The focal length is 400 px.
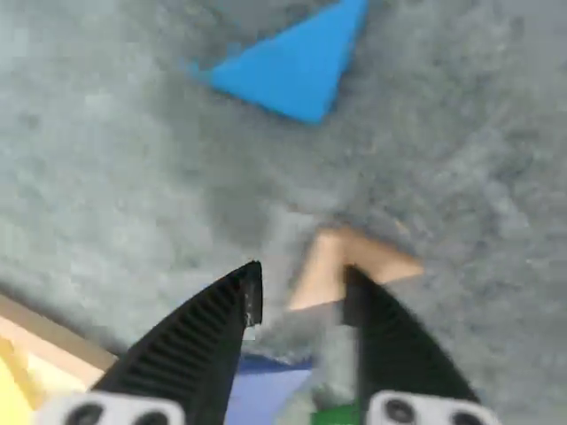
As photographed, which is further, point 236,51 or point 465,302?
point 465,302

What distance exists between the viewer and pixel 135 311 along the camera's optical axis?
0.146 m

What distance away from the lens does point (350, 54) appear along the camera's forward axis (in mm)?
103

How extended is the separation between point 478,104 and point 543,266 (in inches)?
2.18

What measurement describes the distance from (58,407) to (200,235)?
0.066 meters

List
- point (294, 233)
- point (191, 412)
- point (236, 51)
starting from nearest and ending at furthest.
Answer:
point (191, 412) → point (236, 51) → point (294, 233)

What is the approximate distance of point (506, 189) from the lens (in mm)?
113

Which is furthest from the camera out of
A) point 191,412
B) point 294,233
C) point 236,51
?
point 294,233

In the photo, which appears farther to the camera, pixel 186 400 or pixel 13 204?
pixel 13 204

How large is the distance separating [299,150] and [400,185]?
3.1 cm

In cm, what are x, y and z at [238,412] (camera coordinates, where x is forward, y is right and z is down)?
(15.6, -1.5, 7.9)

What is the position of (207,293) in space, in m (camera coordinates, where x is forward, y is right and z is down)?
(0.109, -0.019, 0.023)

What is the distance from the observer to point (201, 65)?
4.28 inches

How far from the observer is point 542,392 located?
0.141m

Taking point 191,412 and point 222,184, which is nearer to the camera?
point 191,412

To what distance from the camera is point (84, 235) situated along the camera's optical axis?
13.5cm

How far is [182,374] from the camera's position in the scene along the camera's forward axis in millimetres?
84

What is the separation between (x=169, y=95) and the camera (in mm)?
113

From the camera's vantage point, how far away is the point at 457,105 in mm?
106

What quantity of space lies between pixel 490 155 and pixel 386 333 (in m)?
0.056

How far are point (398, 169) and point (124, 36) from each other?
83 mm

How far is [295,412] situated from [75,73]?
0.462ft

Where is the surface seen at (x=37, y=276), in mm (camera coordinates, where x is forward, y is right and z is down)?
(145, -86, 25)
